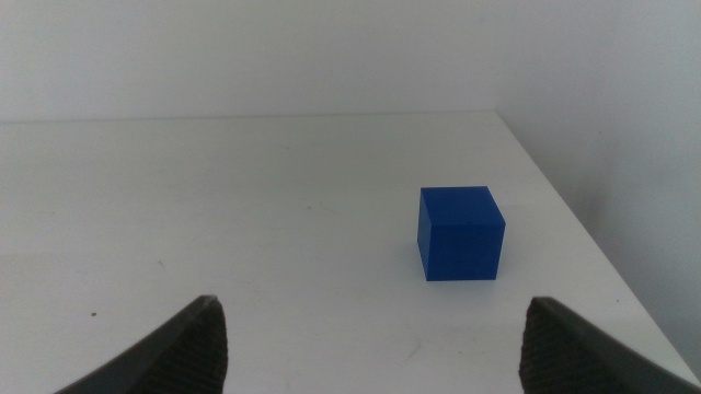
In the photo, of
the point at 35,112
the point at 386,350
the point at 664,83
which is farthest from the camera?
the point at 35,112

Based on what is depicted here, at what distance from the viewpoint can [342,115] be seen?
63.7cm

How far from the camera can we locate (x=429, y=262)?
35.5 centimetres

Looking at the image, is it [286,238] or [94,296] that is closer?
[94,296]

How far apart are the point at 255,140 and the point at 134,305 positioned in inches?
10.65

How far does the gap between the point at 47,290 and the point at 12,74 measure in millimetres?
378

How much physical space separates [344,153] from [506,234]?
205 millimetres

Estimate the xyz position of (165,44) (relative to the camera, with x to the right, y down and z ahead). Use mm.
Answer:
(-219, -180, 589)

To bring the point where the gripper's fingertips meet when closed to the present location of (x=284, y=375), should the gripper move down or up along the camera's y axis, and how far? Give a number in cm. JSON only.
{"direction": "down", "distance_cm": 7.6}

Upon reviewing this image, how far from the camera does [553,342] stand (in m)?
0.102

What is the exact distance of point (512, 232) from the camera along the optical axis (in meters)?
0.415

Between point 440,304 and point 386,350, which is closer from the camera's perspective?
point 386,350

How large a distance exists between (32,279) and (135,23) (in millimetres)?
334

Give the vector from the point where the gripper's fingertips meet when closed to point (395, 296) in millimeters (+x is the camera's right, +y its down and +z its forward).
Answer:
(25, 40, 234)

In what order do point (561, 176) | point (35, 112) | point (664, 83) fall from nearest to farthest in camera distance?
point (664, 83), point (35, 112), point (561, 176)

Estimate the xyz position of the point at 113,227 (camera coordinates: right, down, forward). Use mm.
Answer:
(-204, 27, 428)

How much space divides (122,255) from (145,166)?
0.496 ft

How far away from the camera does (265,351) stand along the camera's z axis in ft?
1.022

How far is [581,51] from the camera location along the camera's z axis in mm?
609

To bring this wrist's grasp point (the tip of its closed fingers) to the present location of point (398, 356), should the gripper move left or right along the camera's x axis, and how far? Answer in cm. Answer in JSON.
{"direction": "right", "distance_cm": 2.3}

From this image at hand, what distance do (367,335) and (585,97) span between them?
48.0 cm

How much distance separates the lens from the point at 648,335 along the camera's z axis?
1.026 ft

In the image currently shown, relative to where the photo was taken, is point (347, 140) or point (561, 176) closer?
point (347, 140)

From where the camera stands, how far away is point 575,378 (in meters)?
0.093

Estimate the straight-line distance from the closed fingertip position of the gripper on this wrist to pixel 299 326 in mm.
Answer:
222

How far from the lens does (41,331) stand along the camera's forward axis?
12.91 inches

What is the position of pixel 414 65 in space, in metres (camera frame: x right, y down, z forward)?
(0.078, -0.161, 0.611)
